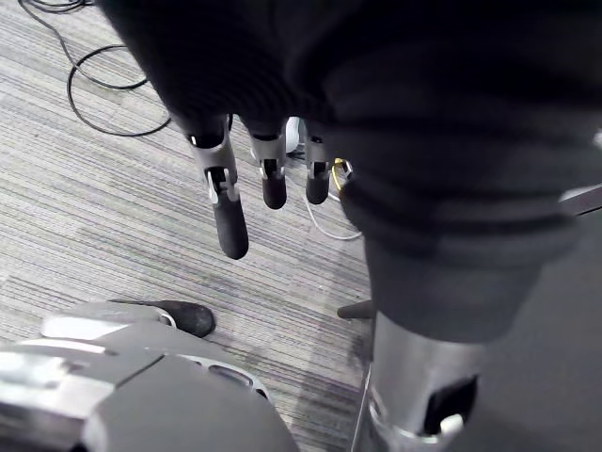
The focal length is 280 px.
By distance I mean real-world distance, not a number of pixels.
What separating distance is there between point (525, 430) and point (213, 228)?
54.7 centimetres

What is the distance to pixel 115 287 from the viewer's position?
0.519 m

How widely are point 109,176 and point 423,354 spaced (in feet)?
2.164

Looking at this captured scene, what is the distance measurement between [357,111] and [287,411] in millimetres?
615

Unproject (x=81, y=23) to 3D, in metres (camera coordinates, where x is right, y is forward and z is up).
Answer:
(-0.489, 0.601, 0.452)

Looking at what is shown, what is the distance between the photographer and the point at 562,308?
0.604ft

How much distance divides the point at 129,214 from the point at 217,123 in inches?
21.60

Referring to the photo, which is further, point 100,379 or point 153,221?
point 153,221

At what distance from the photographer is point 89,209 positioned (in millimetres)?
537

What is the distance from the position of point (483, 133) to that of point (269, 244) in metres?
0.576

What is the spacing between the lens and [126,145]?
1.903 feet

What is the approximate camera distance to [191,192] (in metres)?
0.593

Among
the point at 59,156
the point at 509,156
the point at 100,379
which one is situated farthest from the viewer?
the point at 59,156

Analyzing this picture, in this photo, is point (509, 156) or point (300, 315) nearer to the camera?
point (509, 156)

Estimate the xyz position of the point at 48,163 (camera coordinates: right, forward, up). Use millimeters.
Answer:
(-493, 534, 133)

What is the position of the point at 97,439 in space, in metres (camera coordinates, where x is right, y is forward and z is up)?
(-0.063, 0.084, -0.061)

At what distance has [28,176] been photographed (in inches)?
20.45

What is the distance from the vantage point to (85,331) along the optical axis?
0.646 feet

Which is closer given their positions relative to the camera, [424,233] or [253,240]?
[424,233]

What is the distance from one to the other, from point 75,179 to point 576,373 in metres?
0.735

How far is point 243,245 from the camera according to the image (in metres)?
0.161

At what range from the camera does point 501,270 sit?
60 mm

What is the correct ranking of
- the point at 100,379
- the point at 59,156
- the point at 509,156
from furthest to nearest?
the point at 59,156 > the point at 100,379 > the point at 509,156
